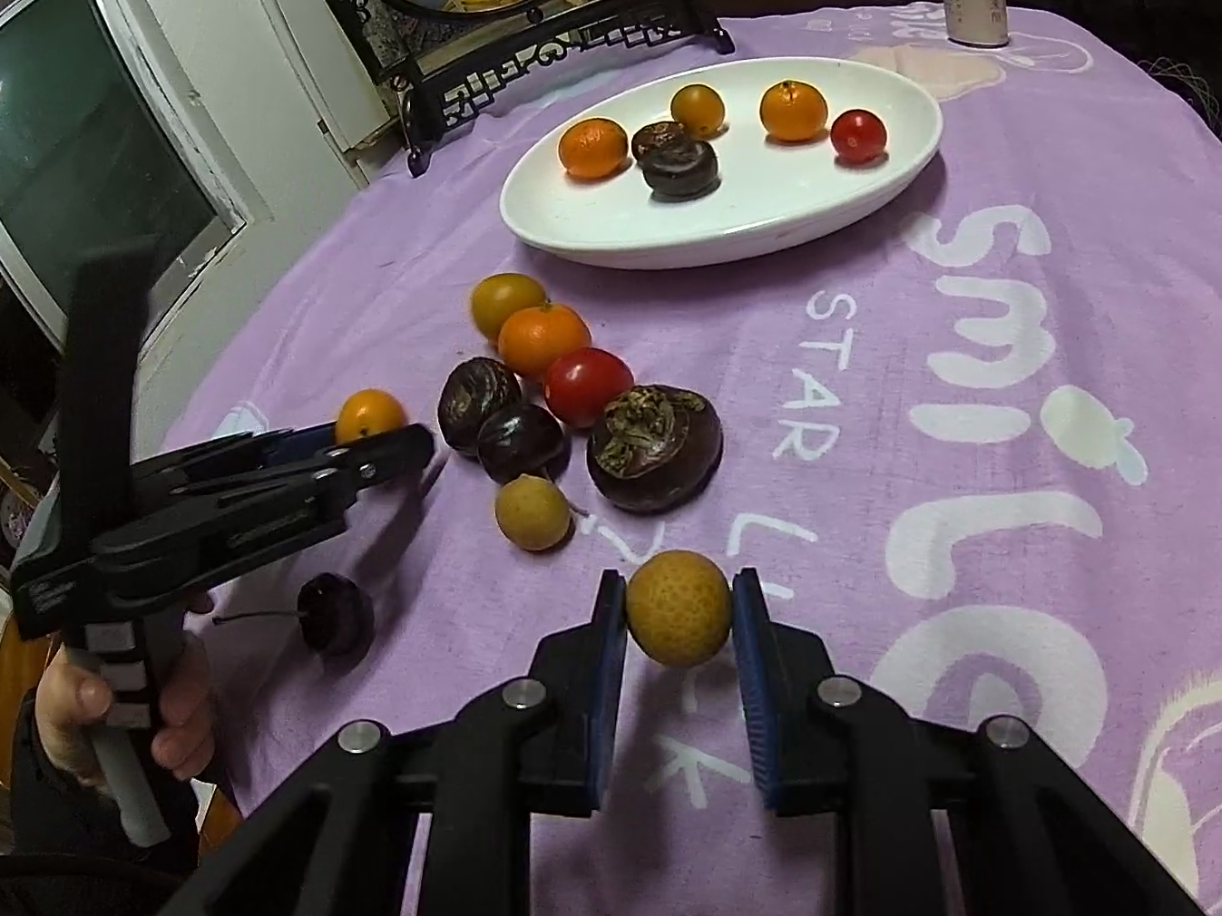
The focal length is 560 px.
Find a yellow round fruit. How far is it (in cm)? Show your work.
Pixel: (679, 597)
Edge pixels: (679, 550), (679, 667)
Apparent size = 667 - 550 = 117 px
Actual size: about 2.5 cm
Depth = focal length * actual size / apparent size = 560 * 2.5 / 117 = 12.0 cm
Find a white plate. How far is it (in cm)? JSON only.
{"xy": [779, 195], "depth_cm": 26.2}
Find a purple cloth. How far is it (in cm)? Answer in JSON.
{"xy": [1071, 437], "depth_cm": 14.5}
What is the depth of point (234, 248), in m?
0.974
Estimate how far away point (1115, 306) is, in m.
0.167
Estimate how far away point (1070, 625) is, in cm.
11.4
